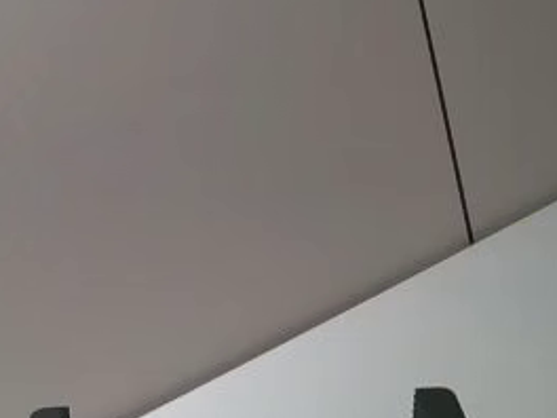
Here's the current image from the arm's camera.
(1) the camera and the spot at (x=475, y=127) less than 10 inches apart? (Y/N)
Solution: N.
(2) Is the camera more than 10 inches away from the spot at (x=138, y=313)? (Y/N)
Solution: Y.
(3) Give an estimate of the distance between the spot at (x=336, y=153) and the spot at (x=247, y=395).
Solution: 7.3 inches.
(4) What's the depth to the spot at (x=336, y=153)?
Solution: 24.4 inches.
(5) Let me know the depth of the spot at (x=247, y=395).
Solution: 22.8 inches.
(6) Looking at this photo, what's the depth of the spot at (x=344, y=326)?
Solution: 24.7 inches.
